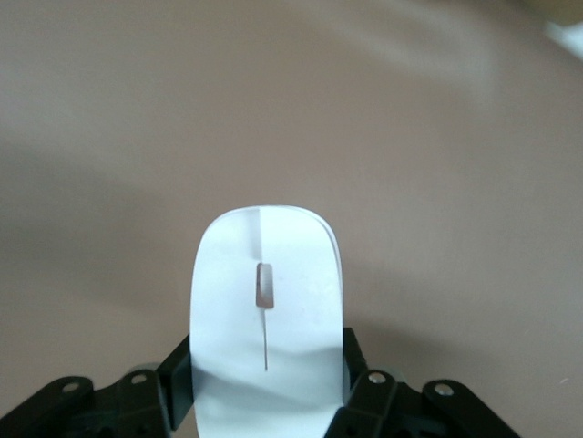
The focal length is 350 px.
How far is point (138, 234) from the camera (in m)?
0.351
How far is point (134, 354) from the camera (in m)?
0.357
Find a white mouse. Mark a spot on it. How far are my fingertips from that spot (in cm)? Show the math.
Where the fingertips would meet: pixel (272, 356), depth ≈ 16.4 cm
White mouse: pixel (266, 301), depth ≈ 13.2 cm
Ahead = object depth - fingertip depth = 13.2 - 16.4 = -3.2 cm
Right of the fingertips ≈ 0.0 cm
Down from the fingertips ≈ -3.3 cm
Straight-line distance = sqrt(ahead^2 + right^2 + down^2) = sqrt((-3.2)^2 + 0.0^2 + (-3.3)^2) = 4.6 cm
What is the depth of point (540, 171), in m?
0.451
